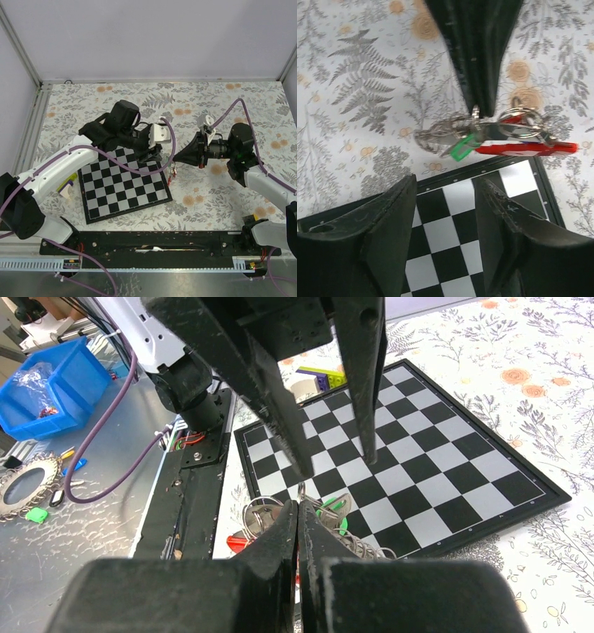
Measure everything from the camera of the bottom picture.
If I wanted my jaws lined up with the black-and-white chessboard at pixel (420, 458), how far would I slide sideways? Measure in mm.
152 millimetres right

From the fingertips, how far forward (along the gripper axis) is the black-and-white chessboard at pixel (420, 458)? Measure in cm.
~17.1 centimetres

